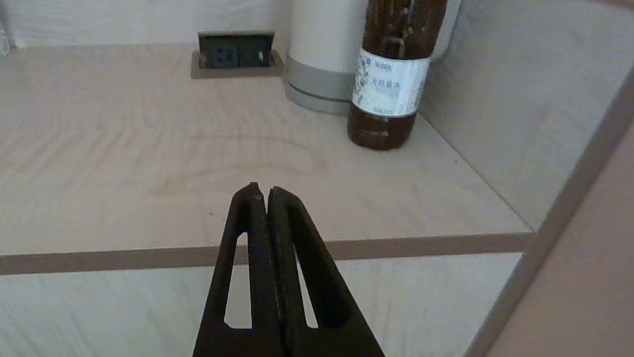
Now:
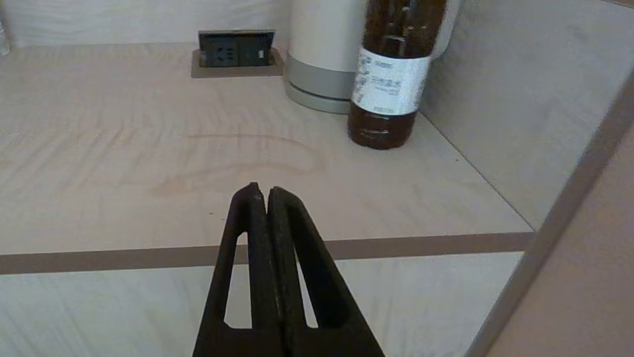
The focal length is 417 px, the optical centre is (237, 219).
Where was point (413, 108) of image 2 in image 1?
[412, 109]
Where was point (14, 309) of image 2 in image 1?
[14, 309]
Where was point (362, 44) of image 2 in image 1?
[362, 46]
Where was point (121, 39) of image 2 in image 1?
[121, 39]
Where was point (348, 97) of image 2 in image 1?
[348, 99]
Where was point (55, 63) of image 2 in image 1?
[55, 64]
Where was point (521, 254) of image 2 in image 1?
[520, 255]
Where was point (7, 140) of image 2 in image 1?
[7, 141]
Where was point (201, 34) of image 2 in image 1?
[201, 35]
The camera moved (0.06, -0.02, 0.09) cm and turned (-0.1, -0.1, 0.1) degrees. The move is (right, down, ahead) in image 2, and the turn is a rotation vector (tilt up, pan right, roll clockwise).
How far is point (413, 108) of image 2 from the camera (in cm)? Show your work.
Match in image 1: (412, 109)
Lens distortion: small
Without the rotation = (412, 109) rotated by (0.1, 0.1, -0.1) degrees = (413, 108)
Shift in x = 413 - 413 = 0 px, too small to triangulate
Estimated depth: about 37.4 cm
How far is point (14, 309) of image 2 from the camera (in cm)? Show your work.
Match in image 1: (14, 309)
Lens distortion: small
Without the rotation = (14, 309) rotated by (0.1, 0.1, -0.1) degrees = (15, 309)
Shift in x = 15 - 14 = 1 px, too small to triangulate
Estimated depth: about 32.0 cm
